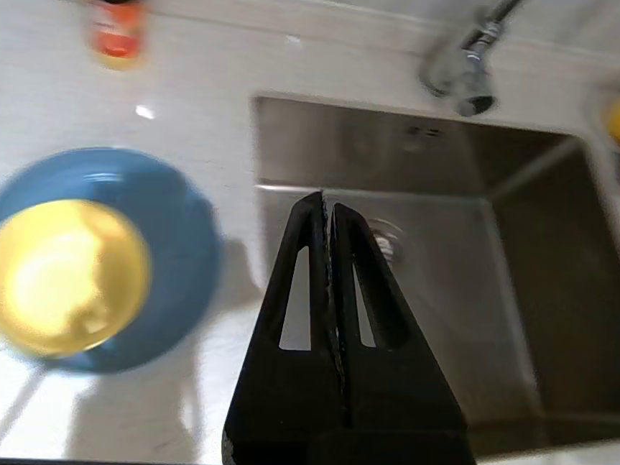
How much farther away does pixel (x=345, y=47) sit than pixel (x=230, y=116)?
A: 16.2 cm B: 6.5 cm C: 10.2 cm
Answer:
C
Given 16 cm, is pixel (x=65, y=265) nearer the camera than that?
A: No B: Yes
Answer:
A
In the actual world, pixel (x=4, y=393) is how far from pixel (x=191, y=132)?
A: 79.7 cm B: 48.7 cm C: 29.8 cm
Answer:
C
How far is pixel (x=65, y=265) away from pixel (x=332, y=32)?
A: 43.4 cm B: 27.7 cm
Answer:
A
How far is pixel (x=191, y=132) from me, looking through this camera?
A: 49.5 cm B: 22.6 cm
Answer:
A
